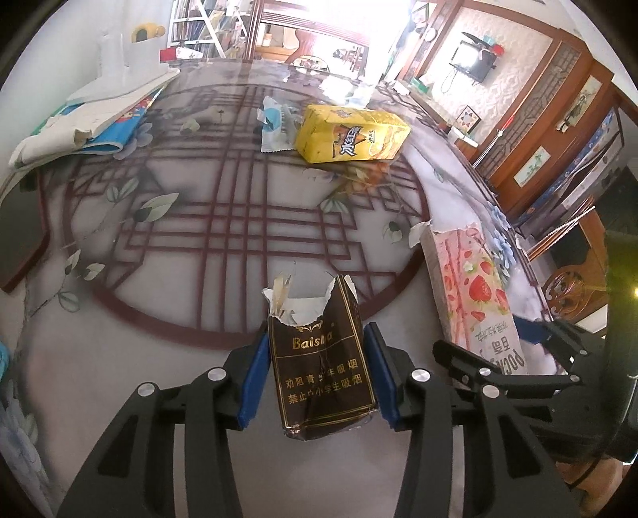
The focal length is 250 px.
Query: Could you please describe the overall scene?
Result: A gripper with black and blue jaws is positioned around a torn, dark brown package on a table with a lattice and floral pattern. Other packages and a crumpled wrapper lie on the table, with papers at the left. Wooden furniture, a white ladder and a patterned wall panel appear in the background.
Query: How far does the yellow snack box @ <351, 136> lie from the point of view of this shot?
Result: About 230 mm
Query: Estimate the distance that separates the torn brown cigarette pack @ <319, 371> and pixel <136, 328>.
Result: About 114 mm
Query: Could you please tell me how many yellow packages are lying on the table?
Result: One yellow package.
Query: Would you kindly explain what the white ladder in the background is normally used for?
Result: A ladder is normally used for climbing up to reach high places.
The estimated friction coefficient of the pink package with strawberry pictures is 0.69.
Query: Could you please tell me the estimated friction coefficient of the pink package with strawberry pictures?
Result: The estimated friction coefficient of the pink package is 0.69.
